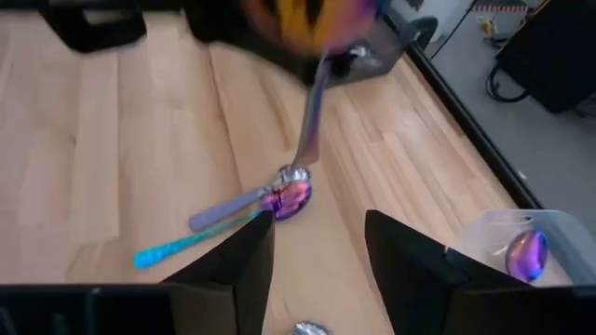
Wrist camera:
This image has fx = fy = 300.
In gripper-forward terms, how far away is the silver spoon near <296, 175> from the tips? 26.7 centimeters
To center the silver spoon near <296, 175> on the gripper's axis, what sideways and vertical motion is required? left 1.0 centimeters, then down 8.8 centimeters
